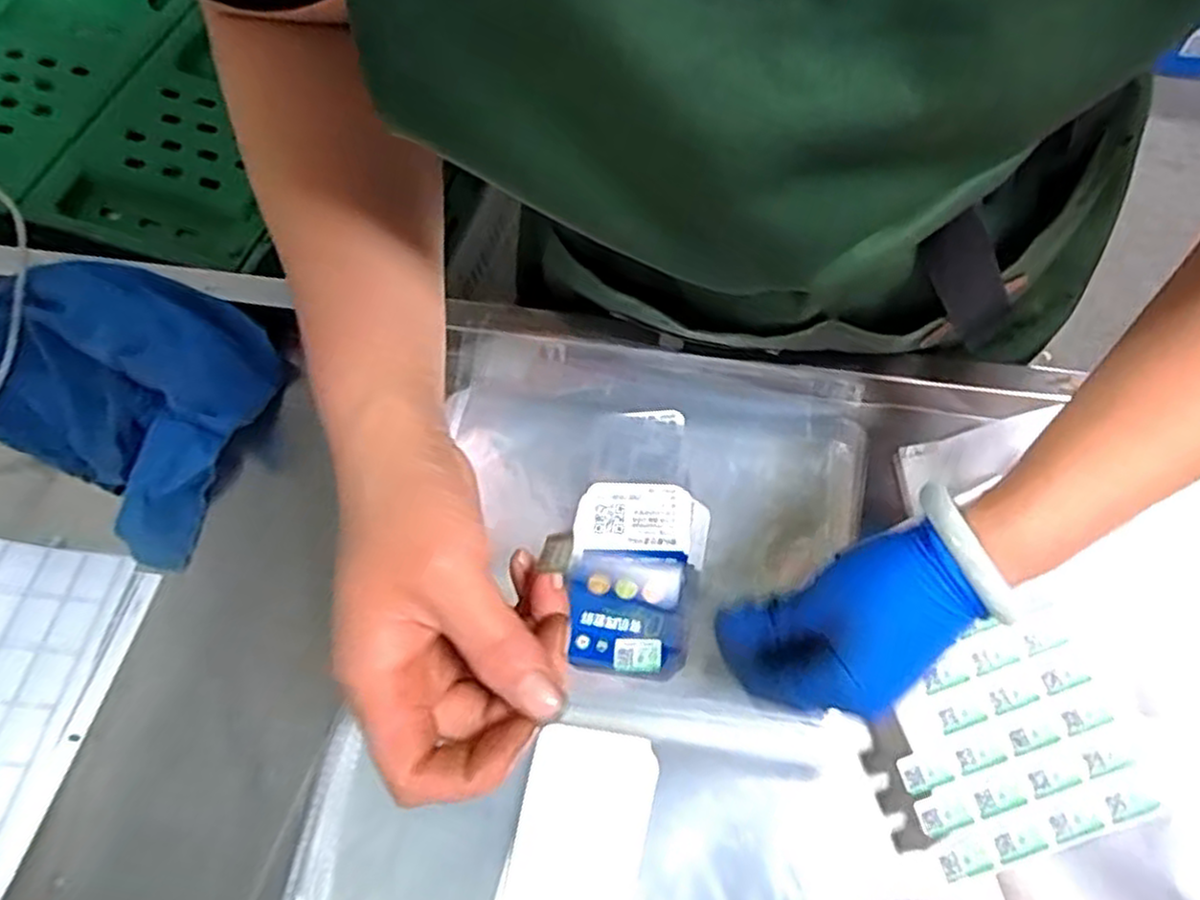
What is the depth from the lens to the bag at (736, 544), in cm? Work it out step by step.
Edge pixels: (652, 349), (654, 741)
Physical size across the view: about 23.5 cm
Apparent size = sqrt((654 - 652)^2 + (741 - 349)^2) = 392 px
Focal length: about 750 px
Depth = focal length * physical size / apparent size = 750 * 23.5 / 392 = 45.0 cm
